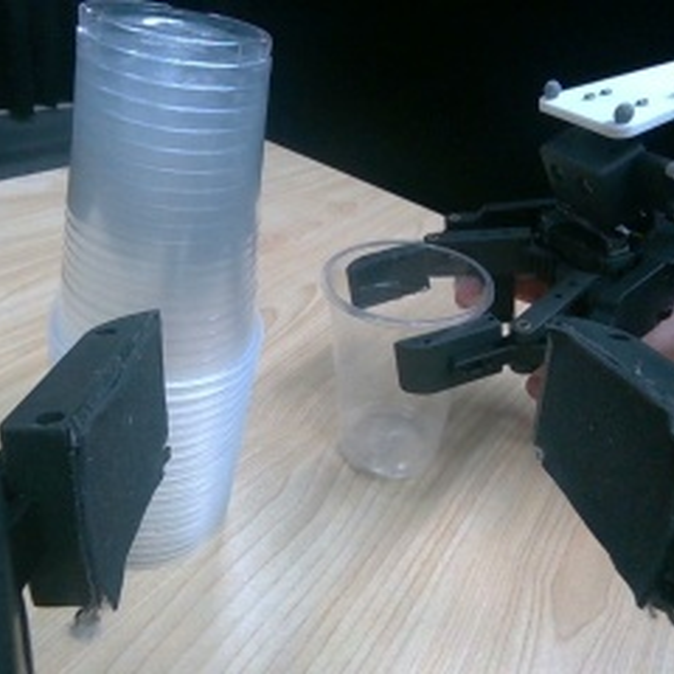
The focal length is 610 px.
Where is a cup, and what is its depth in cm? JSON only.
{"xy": [391, 279], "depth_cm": 28.6}
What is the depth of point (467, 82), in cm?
102.8
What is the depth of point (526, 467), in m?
0.321
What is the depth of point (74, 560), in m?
0.071
